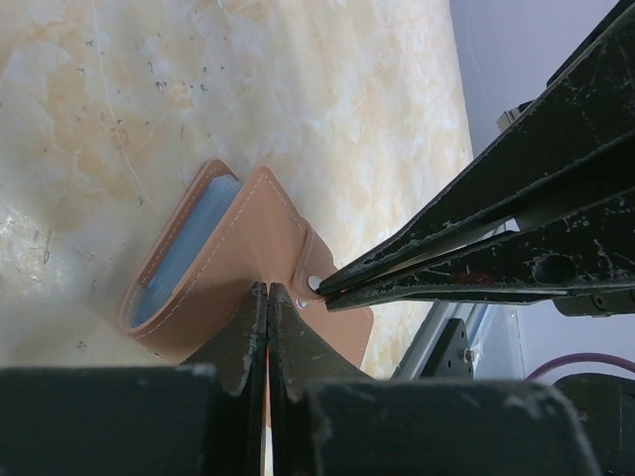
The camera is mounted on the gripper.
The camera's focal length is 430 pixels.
Question: how much do we shift the wrist sideways to center the fingers on the card holder located at column 265, row 247
Answer: Left: 0.1 centimetres

Question: Along the approach axis, how far is the card holder located at column 265, row 247 ahead of the jaws?
Answer: 1.4 centimetres

